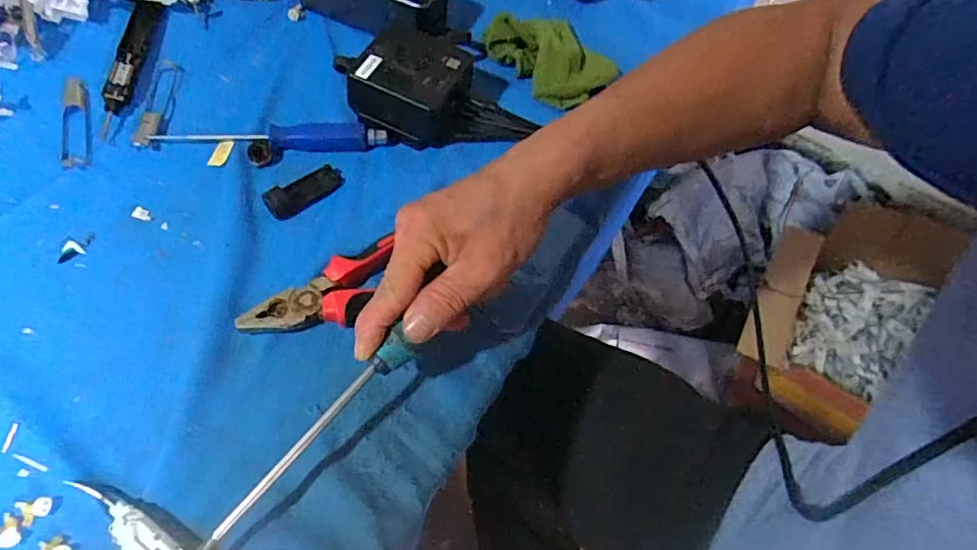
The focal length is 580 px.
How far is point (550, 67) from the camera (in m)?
0.482
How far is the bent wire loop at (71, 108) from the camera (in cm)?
44.6
